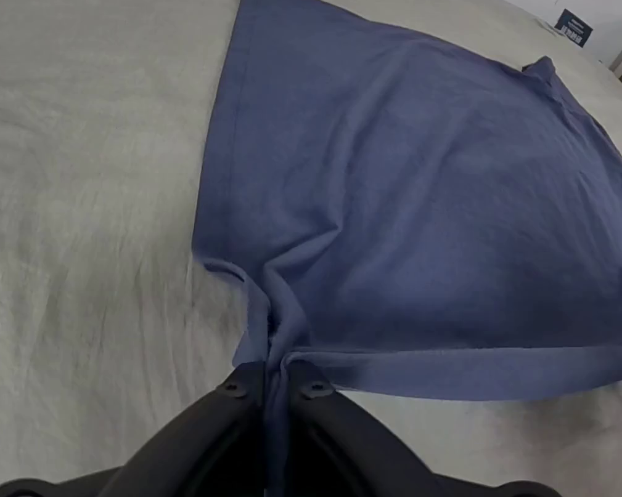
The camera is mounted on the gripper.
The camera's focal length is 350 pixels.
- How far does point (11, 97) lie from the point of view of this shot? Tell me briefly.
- 19.6 cm from the camera.
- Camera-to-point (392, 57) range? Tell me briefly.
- Around 35.8 cm.
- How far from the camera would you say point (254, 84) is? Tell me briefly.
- Its depth is about 27.0 cm.
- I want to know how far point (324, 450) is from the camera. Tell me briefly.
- I'd estimate 7.2 cm.
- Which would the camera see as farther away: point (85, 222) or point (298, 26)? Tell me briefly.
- Probably point (298, 26).
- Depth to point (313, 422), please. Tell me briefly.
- It's about 7.8 cm away.
